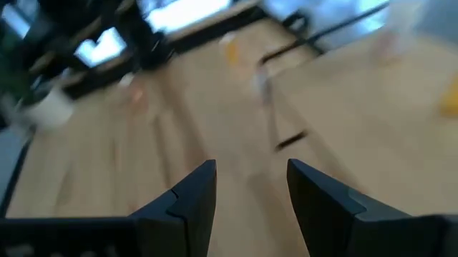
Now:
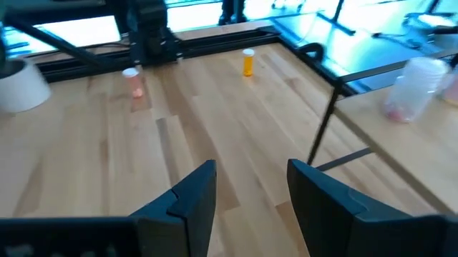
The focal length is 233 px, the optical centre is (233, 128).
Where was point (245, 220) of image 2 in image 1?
[221, 197]
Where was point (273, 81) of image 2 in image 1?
[258, 61]
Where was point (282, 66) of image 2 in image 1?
[269, 42]
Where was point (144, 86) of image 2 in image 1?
[143, 89]
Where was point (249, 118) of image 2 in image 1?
[232, 103]
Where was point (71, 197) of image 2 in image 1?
[91, 192]
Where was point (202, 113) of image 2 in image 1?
[191, 105]
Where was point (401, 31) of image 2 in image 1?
out of view
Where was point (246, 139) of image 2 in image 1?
[228, 123]
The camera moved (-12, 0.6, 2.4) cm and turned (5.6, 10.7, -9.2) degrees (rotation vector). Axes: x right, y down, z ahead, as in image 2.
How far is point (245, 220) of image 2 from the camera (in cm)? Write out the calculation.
Match in image 1: (221, 197)
Lens distortion: small
With the camera's turn undone = (221, 197) rotated by (-5.6, -10.7, 9.2) degrees = (162, 219)
Shift in x = 162 − 245 = -83 px
Pixels from centre = 162 − 233 = -71 px
Depth = (focal length × move right − pixels from centre × move ahead) / shift = (233 × (-12) − (-71) × 2.4) / (-83) = (-2796 − (-170.4)) / (-83) = -2625.6 / (-83) = 31.6 cm
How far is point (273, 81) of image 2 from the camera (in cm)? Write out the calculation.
Match in image 1: (258, 61)
Lens distortion: small
With the camera's turn undone = (258, 61) rotated by (-5.6, -10.7, 9.2) degrees = (223, 87)
Shift in x = 223 − 273 = -50 px
Pixels from centre = 223 − 233 = -10 px
Depth = (focal length × move right − pixels from centre × move ahead) / shift = (233 × (-12) − (-10) × 2.4) / (-50) = (-2796 − (-24)) / (-50) = -2772 / (-50) = 55.4 cm
